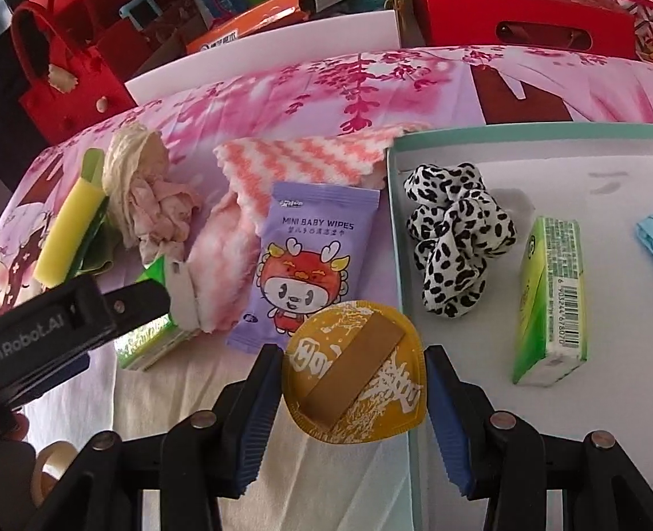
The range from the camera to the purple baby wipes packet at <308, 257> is 18.7 centimeters.
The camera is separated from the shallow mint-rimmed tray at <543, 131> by 19.2 centimeters.
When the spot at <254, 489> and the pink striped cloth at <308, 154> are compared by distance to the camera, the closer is the spot at <254, 489>.
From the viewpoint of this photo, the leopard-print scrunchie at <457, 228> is 13.5 centimeters away.
